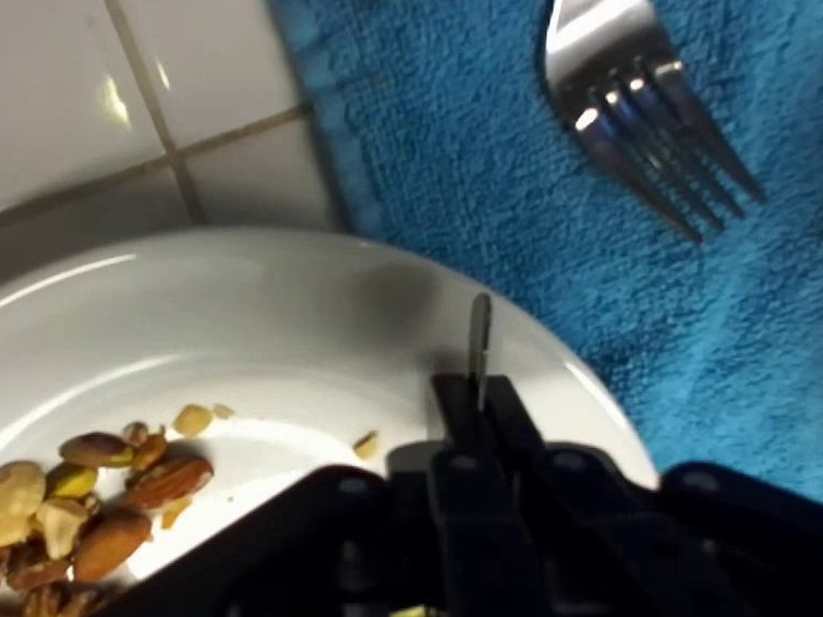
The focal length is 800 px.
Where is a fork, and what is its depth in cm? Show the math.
Position in the image: (633, 111)
Edge pixels: (565, 124), (678, 58)
Span in the image = √((678 − 565)² + (124 − 58)²) = 131 px
True span ≈ 2.9 cm
Depth = focal length × true span / span in the image = 800 × 2.9 / 131 = 17.7 cm
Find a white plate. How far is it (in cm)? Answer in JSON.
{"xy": [299, 327], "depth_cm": 17.2}
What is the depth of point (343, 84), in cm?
17.7
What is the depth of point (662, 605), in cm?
8.8
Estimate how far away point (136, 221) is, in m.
0.18
